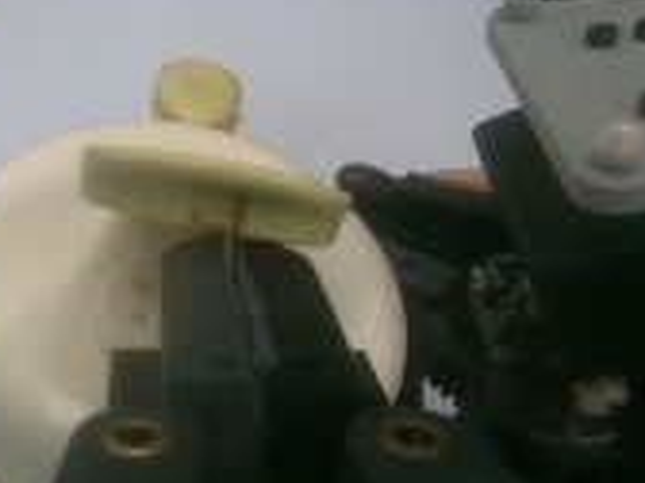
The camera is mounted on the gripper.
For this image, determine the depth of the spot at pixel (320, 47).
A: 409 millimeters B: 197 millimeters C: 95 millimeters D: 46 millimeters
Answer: A: 409 millimeters
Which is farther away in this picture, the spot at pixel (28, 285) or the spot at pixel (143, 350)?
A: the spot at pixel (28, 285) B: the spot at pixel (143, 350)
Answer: A: the spot at pixel (28, 285)
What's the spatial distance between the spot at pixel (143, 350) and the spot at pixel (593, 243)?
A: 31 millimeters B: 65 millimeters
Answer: B: 65 millimeters
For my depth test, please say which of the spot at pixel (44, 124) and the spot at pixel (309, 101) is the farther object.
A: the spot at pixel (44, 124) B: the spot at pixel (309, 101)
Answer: B: the spot at pixel (309, 101)
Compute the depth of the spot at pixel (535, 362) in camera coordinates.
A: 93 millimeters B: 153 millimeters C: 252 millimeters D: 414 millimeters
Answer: B: 153 millimeters
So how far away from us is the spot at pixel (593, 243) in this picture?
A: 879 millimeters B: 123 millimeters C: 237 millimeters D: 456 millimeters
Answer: B: 123 millimeters
